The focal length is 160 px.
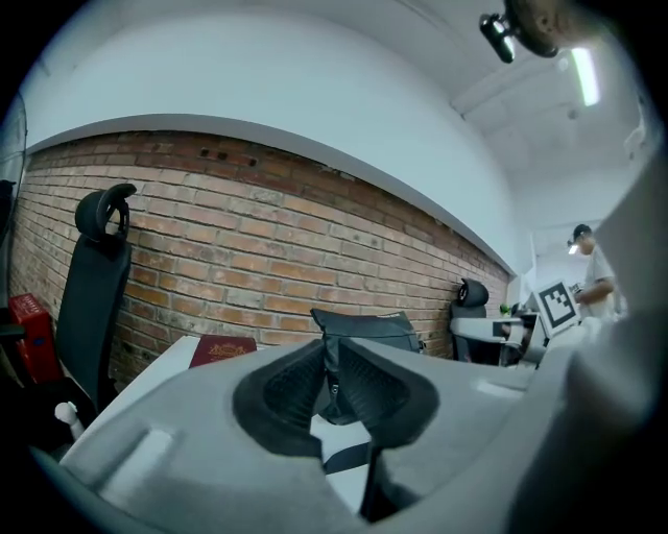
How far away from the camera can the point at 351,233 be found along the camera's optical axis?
1.959ft

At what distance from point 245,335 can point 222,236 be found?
0.33 m

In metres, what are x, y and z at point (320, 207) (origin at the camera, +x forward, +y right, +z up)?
(0.554, -0.047, 0.214)

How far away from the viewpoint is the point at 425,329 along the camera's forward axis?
0.76m

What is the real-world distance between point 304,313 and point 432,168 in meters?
0.85

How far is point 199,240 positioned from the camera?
1.324 feet

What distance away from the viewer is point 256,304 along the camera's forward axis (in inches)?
18.38

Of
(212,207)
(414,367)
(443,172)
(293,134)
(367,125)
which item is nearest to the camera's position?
(414,367)

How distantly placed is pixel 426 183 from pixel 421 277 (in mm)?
455

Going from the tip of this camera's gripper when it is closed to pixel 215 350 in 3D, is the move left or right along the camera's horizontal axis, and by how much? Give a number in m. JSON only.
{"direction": "left", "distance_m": 0.298}

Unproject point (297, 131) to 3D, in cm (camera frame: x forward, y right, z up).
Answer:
(38.0, -10.6, 39.8)

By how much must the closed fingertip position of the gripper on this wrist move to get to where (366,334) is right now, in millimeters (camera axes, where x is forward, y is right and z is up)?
(216, 65, -99)

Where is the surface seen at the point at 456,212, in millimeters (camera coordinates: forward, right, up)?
(668, 632, 274)

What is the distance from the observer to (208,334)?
40.4cm

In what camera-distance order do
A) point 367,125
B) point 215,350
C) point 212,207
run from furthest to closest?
point 367,125
point 212,207
point 215,350

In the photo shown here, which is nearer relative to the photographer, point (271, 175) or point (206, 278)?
point (206, 278)

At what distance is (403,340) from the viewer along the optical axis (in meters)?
0.36

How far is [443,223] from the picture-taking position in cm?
83.1

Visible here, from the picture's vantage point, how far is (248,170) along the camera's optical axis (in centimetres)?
45.7

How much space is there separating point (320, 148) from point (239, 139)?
1.037 ft

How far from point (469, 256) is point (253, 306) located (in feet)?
4.54

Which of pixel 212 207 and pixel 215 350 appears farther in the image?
pixel 212 207

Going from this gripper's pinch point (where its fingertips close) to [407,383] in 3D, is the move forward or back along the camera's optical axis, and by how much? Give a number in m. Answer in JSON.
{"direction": "back", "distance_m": 0.056}

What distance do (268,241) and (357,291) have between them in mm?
371

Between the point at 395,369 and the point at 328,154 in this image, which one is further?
the point at 328,154

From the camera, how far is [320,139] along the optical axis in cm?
40.6

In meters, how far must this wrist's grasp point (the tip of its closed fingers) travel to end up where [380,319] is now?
0.31
